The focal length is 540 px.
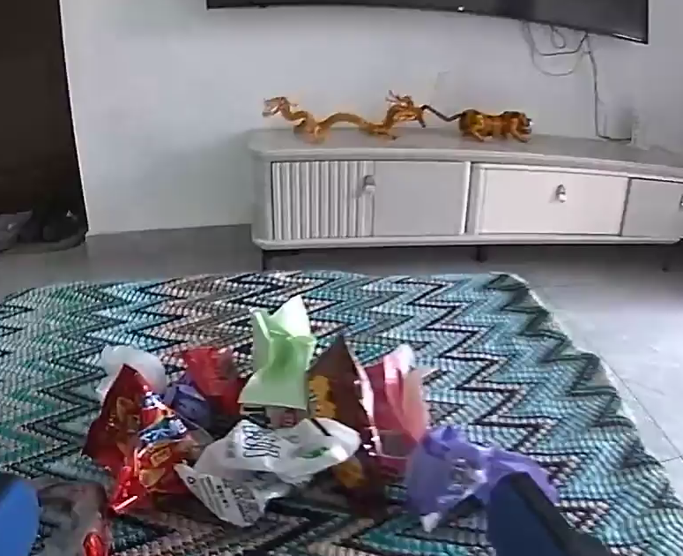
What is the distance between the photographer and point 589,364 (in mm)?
421

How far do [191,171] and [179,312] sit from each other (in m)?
1.32

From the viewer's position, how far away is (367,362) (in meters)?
0.44

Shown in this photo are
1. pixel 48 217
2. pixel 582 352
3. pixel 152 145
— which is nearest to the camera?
pixel 582 352

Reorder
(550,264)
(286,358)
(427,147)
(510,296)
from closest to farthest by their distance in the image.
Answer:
(286,358) < (510,296) < (427,147) < (550,264)

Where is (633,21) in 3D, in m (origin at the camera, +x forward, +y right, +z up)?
(1.634, 1.107, 0.947)

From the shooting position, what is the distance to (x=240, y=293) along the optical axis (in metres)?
0.53

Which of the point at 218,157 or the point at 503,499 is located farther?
the point at 218,157

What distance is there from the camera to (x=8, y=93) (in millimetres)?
1987

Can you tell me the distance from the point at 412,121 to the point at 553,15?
65.8 centimetres

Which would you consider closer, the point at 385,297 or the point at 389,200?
the point at 385,297

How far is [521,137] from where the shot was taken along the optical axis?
1679 mm

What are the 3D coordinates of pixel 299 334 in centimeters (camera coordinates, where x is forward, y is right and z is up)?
(37.0, -2.9, -3.9)

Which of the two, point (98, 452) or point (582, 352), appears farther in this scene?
point (582, 352)

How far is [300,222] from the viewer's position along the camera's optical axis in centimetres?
153.9

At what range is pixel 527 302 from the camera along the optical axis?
520 millimetres

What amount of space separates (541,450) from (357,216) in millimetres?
1255

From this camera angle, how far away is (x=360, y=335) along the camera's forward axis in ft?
1.55

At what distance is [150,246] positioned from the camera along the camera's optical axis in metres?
1.77

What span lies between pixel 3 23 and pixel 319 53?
147.3 centimetres

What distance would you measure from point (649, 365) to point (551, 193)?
62.3 cm

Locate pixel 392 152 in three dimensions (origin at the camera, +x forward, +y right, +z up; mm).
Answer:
(1496, 148, 352)

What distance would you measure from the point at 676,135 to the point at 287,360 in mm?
2258
